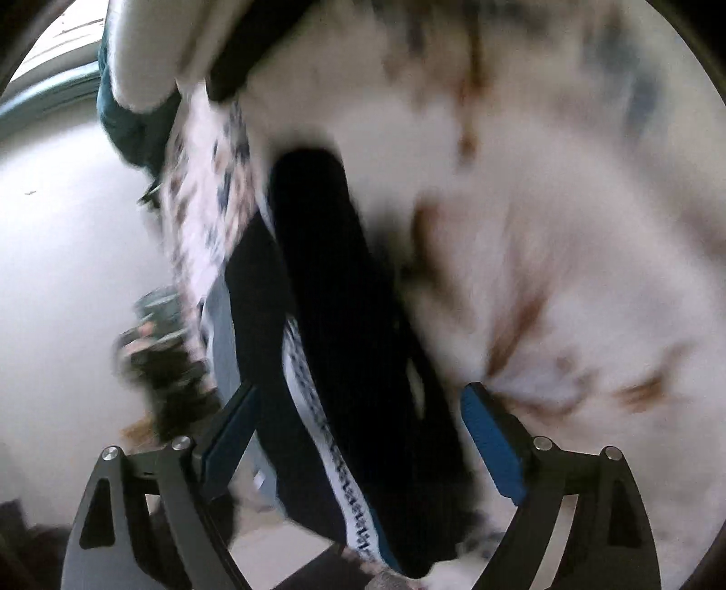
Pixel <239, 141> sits 0.208 metres from the camera.
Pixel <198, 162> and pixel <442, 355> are 0.417 metres apart.
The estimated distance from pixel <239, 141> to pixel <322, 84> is 0.131 metres.
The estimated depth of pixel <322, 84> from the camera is 0.120 metres.
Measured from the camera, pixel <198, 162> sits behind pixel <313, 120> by 0.183 metres.
